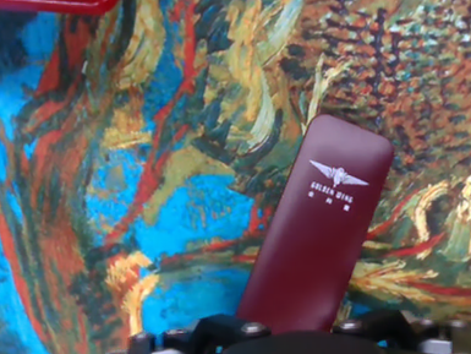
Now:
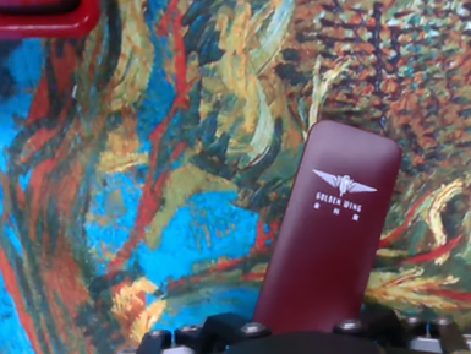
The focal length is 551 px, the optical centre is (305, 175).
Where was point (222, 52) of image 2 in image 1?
[230, 41]
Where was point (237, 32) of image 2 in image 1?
[247, 24]
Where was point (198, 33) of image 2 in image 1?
[209, 22]
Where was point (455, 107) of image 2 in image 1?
[447, 113]
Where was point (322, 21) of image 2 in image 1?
[328, 21]
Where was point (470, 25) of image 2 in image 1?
[466, 37]
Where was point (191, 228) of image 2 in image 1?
[188, 208]
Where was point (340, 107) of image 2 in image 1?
[339, 104]
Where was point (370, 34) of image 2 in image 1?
[372, 38]
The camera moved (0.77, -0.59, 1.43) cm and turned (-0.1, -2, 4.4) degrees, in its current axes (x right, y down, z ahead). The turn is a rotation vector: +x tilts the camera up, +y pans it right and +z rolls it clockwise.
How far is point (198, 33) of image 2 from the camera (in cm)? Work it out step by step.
Same point in image 1: (209, 22)
Lens distortion: small
Corrected for the turn = (209, 22) rotated by (0.1, 2, -4.4) degrees = (217, 29)
Parallax in x = 217 - 198 = 19 px
Pixels from centre = 217 - 305 = -88 px
Depth = (focal length · move right - pixels from centre · move ahead) / parallax = (551 · 0.77 - (-88) · 1.43) / 19 = (424.27 - (-125.84)) / 19 = 550.11 / 19 = 29.0 cm
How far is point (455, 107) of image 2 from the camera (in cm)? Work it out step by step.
Same point in image 1: (447, 113)
Lens distortion: small
Corrected for the turn = (447, 113) rotated by (0.1, 2, -4.4) degrees = (462, 100)
Parallax in x = 462 - 455 = 7 px, too small to triangulate
Depth ≈ 29.4 cm
